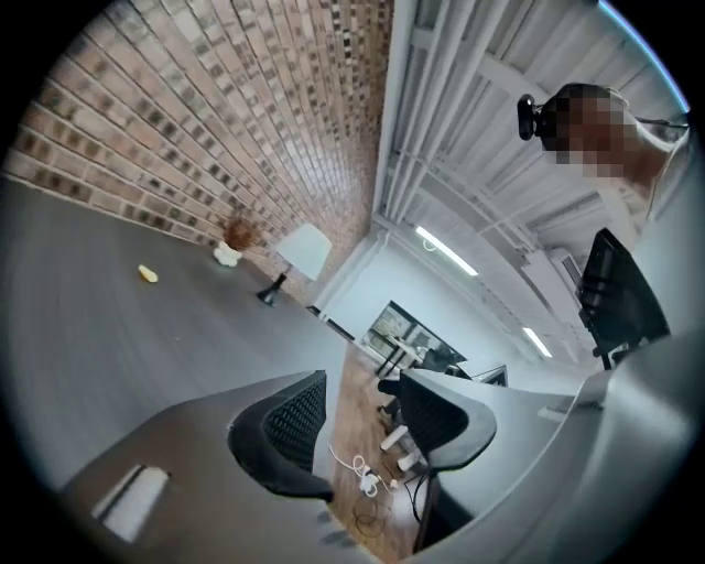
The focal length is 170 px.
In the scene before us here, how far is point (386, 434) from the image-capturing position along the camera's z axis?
1.409 meters

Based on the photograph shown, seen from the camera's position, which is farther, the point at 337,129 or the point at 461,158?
the point at 461,158

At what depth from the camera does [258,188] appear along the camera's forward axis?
761 mm

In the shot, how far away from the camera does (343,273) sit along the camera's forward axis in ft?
12.748

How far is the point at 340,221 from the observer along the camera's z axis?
2098 mm

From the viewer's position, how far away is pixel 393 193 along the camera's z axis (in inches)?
92.50

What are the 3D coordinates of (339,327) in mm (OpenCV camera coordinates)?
(-375, 996, 3769)

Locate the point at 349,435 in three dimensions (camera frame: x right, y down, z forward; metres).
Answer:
(-0.055, 1.295, 1.140)

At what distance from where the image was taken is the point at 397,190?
2.186 m

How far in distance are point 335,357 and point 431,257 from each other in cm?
310.0

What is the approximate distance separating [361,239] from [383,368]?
2865 mm

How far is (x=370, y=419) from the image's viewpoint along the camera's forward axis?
5.066 feet

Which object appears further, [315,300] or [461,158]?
[315,300]

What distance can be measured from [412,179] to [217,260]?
87.34 inches

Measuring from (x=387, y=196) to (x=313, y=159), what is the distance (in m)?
2.231

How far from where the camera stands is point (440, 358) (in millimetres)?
1806

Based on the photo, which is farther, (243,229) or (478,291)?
(478,291)
